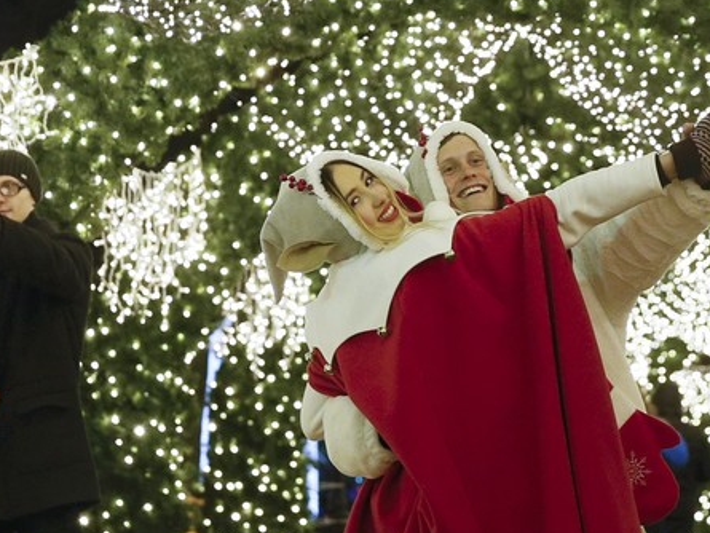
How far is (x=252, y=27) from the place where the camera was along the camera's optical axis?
7986 mm

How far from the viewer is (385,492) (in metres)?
4.23

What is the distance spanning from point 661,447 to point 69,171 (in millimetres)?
3987

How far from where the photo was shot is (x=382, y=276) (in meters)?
4.09

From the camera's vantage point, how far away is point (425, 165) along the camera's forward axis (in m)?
4.52

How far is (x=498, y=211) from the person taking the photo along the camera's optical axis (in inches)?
165

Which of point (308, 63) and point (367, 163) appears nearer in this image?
point (367, 163)

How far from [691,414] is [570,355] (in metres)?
11.6

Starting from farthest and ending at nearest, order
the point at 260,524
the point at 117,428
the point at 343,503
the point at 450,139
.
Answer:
the point at 343,503
the point at 260,524
the point at 117,428
the point at 450,139

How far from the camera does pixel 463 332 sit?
399 cm

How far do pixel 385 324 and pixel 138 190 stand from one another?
14.7 ft

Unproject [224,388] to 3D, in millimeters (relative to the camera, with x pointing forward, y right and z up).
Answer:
(10139, -715, -667)

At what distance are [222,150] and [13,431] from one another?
4.03 m

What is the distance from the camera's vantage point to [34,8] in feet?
26.9

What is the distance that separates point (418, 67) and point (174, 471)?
2.27 meters

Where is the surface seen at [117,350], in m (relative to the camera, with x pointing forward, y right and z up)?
(8.48, -1.09, -0.38)

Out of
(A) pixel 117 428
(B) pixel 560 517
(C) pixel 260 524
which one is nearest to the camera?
(B) pixel 560 517

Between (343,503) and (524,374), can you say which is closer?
(524,374)

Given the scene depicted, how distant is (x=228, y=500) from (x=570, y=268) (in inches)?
252

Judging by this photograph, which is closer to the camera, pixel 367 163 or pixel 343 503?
pixel 367 163

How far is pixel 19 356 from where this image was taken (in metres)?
5.56

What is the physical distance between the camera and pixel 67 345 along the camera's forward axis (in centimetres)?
566

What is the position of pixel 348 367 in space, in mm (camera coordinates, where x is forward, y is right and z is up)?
(4115, -14, -225)
